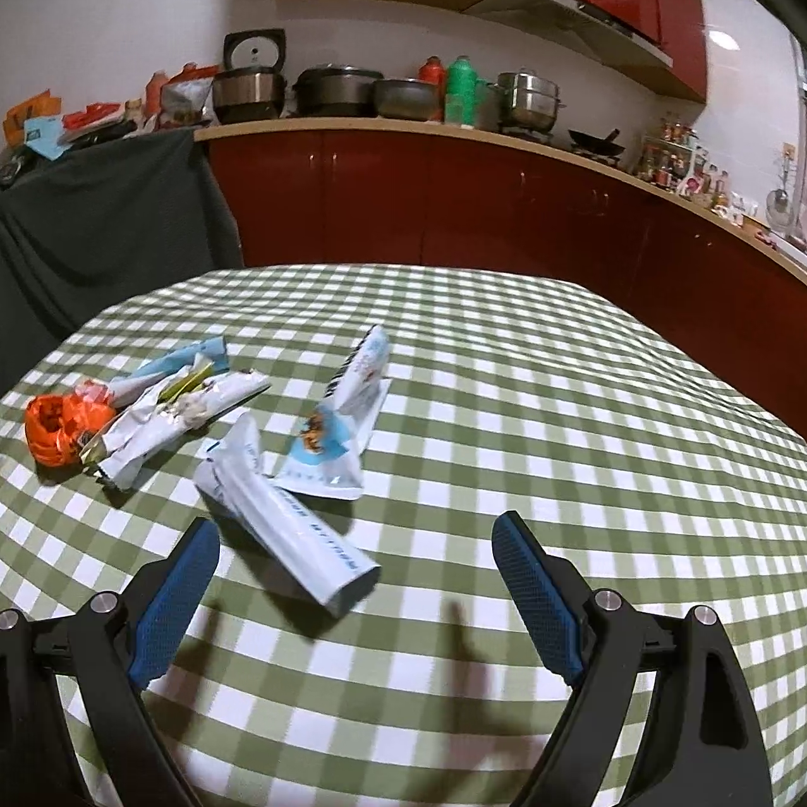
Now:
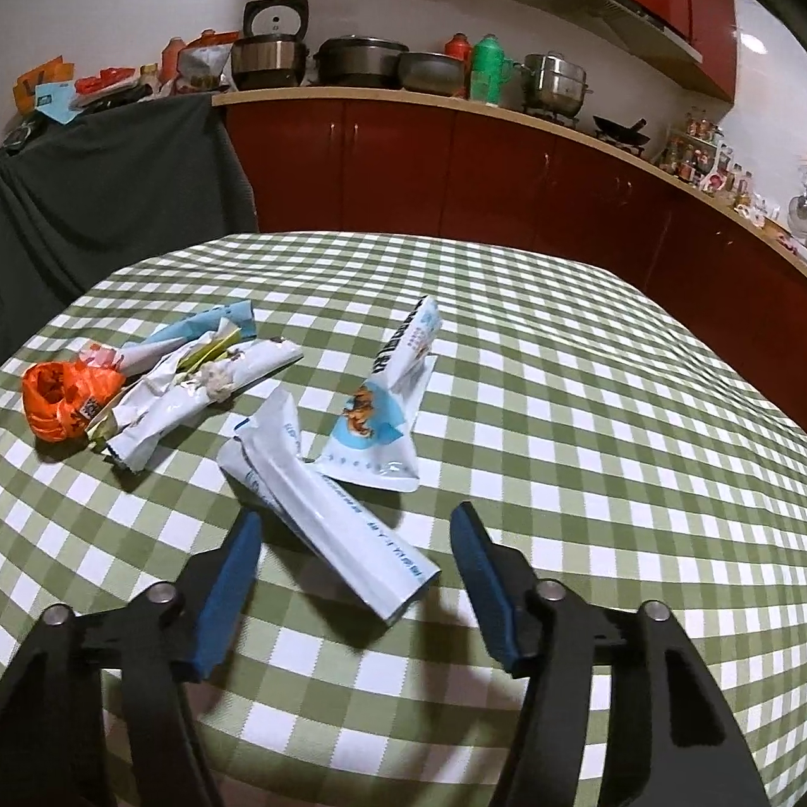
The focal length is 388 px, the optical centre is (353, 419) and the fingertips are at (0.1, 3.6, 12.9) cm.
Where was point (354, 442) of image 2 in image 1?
[308, 458]
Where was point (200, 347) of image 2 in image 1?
[177, 380]
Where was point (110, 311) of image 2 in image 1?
[100, 348]
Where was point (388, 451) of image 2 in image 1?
[337, 465]
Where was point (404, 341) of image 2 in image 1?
[352, 368]
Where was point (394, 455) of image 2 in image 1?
[341, 469]
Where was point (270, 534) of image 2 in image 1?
[235, 541]
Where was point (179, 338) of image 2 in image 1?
[160, 372]
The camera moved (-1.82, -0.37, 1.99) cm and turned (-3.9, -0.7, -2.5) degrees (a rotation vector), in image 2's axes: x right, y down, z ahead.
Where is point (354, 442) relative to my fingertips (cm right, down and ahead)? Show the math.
Same point in image 1: (308, 458)
Lens distortion: small
With the camera's turn undone = (308, 458) rotated by (3.9, 0.7, 2.5) degrees = (312, 430)
Parallax in x = 312 - 354 = -42 px
Pixels from centre = 312 - 353 = -41 px
Depth = (focal length * move right - pixels from centre * move ahead) / parallax = (388 * (-1.82) - (-41) * 1.99) / (-42) = (-706.16 - (-81.59)) / (-42) = -624.57 / (-42) = 14.9 cm
Right of the camera = (x - centre x) * depth / focal length = (354 - 353) * 14.9 / 388 = 0.0 cm
Down from the camera = (y - centre y) * depth / focal length = (442 - 419) * 14.9 / 388 = 0.9 cm
Offset = (right, down, depth) - fingertips = (0.0, 0.9, 14.9) - (0.1, 3.6, 12.9) = (-0.1, -2.7, 2.0) cm
Would the fingertips close on that exact spot? no
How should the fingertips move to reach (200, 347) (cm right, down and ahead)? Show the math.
Same point in image 1: (177, 380)
Lens distortion: too large to triangulate
Depth by eye ≈ 17.9 cm
Right of the camera ≈ -7.6 cm
Down from the camera ≈ -3.6 cm
Offset = (right, down, depth) - fingertips = (-7.6, -3.6, 17.9) - (0.1, 3.6, 12.9) = (-7.7, -7.2, 5.0) cm
Would the fingertips close on that exact spot? no
